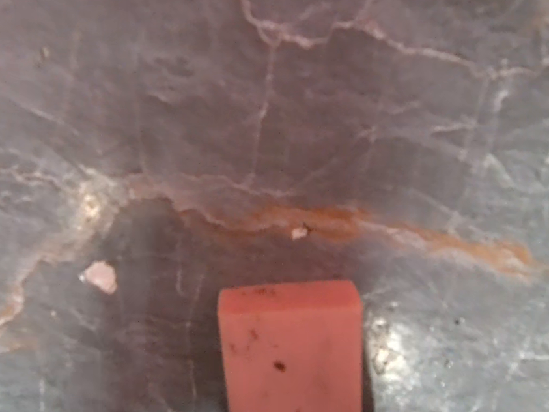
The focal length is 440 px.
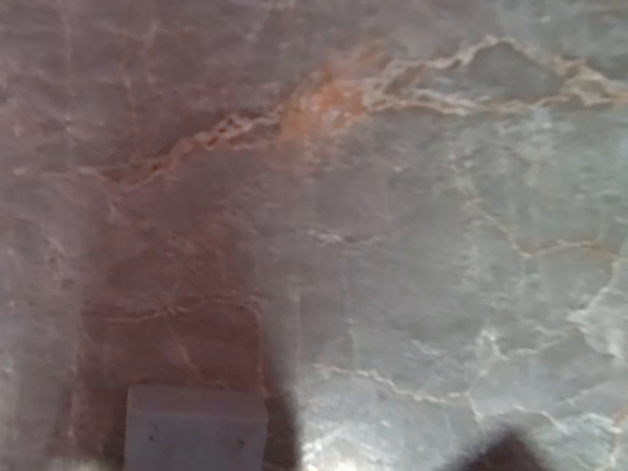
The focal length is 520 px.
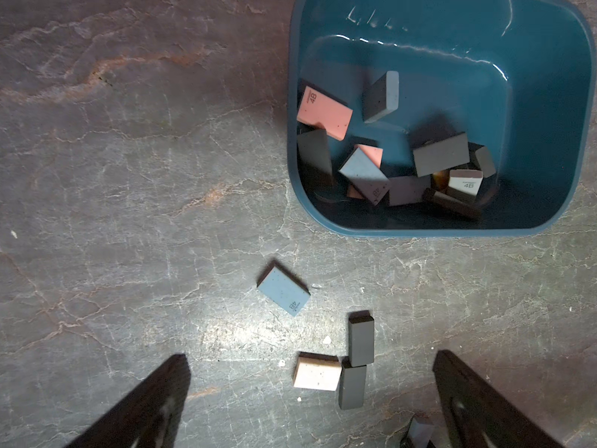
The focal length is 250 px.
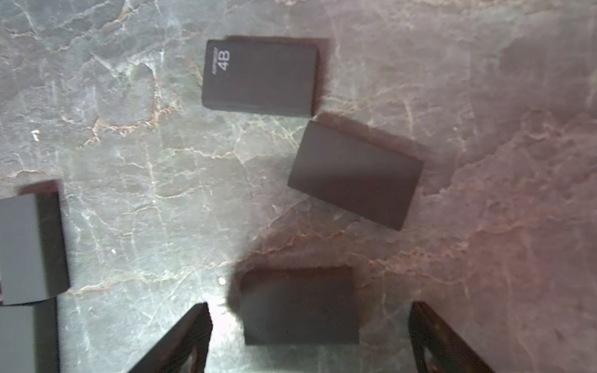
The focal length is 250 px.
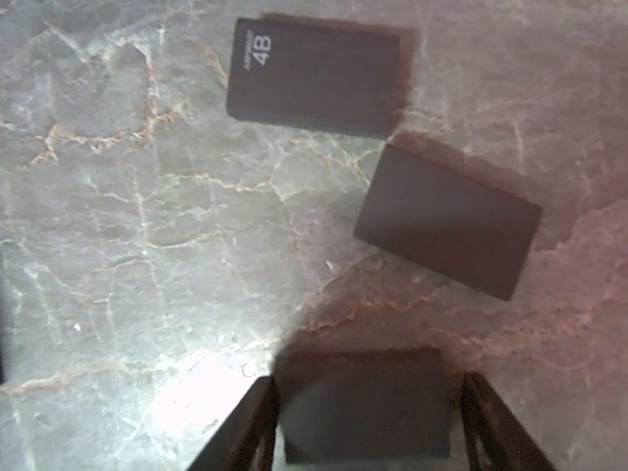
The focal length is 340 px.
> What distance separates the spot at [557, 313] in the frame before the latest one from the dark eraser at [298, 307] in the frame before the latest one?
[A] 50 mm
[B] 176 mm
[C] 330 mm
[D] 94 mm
D
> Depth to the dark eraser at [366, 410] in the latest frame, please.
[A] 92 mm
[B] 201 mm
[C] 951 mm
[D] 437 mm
A
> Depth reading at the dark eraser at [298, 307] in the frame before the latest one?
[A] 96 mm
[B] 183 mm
A
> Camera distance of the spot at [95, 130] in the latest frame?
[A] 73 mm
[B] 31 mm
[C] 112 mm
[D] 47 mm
C
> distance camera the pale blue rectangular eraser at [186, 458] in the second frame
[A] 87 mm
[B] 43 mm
A
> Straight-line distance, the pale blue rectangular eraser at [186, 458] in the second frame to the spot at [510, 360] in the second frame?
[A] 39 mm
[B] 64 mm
B
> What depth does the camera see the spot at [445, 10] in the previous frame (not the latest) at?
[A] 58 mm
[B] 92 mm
B
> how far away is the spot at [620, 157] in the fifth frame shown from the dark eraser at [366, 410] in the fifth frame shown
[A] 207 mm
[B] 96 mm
B
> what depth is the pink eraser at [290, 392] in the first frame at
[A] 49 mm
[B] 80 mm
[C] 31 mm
B
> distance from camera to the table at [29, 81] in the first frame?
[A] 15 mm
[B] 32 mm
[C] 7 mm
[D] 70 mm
D
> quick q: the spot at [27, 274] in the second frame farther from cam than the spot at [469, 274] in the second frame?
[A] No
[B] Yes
A
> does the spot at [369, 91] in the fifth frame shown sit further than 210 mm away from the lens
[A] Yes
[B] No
B
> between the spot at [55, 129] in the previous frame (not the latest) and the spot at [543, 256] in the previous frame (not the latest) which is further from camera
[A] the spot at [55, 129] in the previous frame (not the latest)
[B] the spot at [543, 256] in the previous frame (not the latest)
A
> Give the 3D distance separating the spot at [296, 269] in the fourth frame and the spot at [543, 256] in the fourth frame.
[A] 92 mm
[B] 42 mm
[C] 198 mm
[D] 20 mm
A
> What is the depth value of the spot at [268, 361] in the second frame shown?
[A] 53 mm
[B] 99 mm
B
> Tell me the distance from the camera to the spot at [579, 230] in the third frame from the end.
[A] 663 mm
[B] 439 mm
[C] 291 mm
C
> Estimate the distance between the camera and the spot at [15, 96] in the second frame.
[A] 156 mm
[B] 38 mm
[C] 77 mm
C
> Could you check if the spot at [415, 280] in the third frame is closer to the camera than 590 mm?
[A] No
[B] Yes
B
